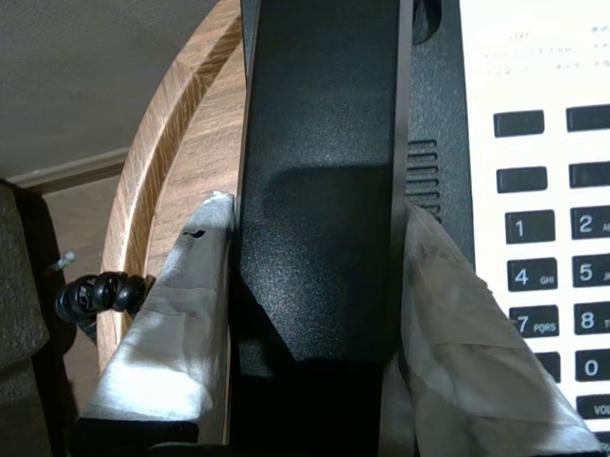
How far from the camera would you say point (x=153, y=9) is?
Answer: about 40.3 centimetres
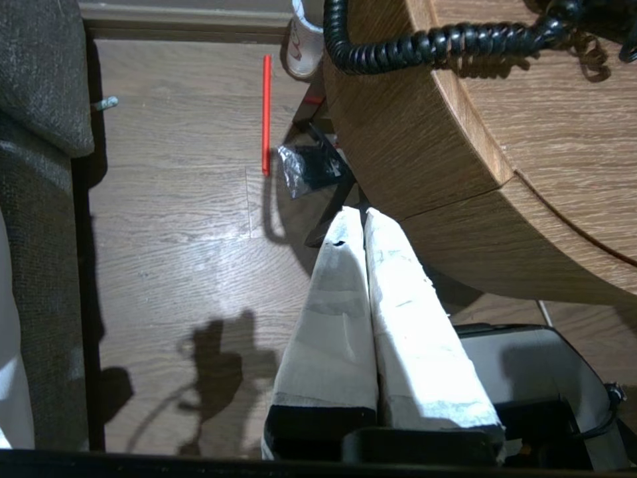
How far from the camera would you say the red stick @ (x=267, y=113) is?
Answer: about 83.5 centimetres
